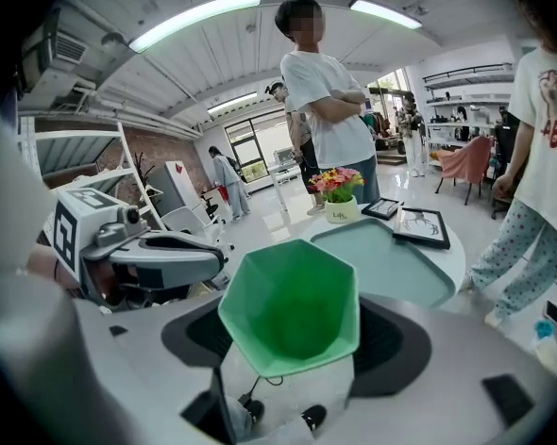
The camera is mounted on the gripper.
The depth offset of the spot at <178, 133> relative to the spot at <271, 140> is -1.54 metres.
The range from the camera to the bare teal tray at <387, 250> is 0.30 metres.
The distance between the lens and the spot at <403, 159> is 2.70 metres.
